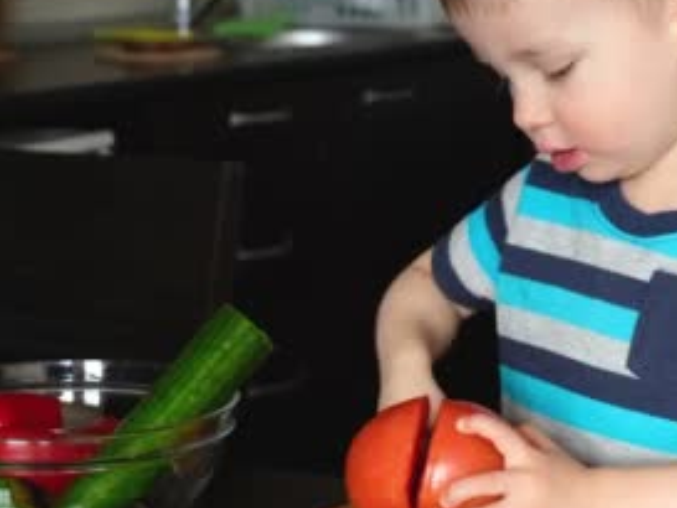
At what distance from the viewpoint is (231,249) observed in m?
1.46

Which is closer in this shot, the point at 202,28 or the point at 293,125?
the point at 293,125

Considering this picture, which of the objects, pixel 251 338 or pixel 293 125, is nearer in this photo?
pixel 251 338

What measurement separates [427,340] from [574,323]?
11 centimetres

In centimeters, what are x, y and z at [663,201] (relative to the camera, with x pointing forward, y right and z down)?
(126, 21, -3)

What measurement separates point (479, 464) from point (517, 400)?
0.35 meters

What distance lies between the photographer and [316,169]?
322 centimetres

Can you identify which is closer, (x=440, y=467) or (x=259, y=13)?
(x=440, y=467)

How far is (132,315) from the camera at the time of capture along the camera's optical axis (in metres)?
1.50

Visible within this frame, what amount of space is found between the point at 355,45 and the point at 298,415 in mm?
649

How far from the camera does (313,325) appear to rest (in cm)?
316

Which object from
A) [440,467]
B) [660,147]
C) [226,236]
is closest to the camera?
[440,467]

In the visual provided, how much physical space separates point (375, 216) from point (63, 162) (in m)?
1.86

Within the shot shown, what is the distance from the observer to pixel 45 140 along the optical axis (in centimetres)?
255

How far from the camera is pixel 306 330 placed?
3.13 meters

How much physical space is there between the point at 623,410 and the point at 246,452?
1071 millimetres

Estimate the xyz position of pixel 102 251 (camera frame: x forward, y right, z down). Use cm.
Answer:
(151, -18, 0)

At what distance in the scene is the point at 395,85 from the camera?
344 centimetres

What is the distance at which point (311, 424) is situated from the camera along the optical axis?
3250 millimetres

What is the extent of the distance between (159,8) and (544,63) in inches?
115

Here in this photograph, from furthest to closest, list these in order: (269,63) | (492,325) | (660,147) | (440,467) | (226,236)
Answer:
(492,325)
(269,63)
(226,236)
(660,147)
(440,467)

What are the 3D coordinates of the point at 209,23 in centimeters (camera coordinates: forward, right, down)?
(403, -26, -47)

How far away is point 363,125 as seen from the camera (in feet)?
10.9
